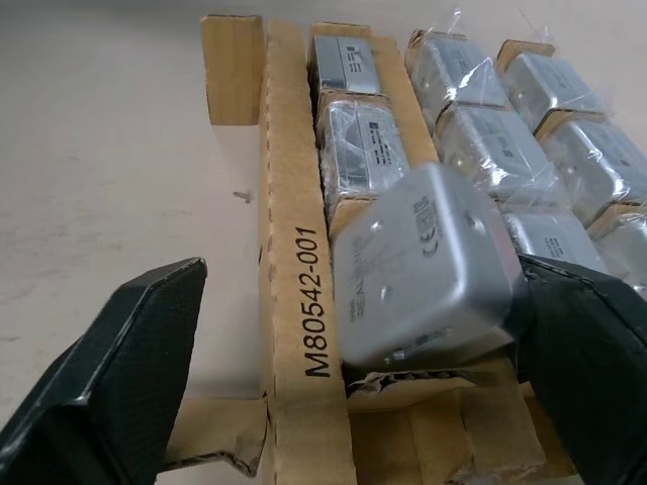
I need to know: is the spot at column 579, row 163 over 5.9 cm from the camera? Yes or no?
Yes
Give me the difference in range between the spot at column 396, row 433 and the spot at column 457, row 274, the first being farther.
~2.3 cm
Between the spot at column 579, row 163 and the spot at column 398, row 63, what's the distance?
~8.4 cm
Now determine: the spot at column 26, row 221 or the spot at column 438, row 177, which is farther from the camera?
The spot at column 26, row 221
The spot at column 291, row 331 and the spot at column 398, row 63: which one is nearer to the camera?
The spot at column 291, row 331
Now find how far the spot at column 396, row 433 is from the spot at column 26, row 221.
~14.8 cm
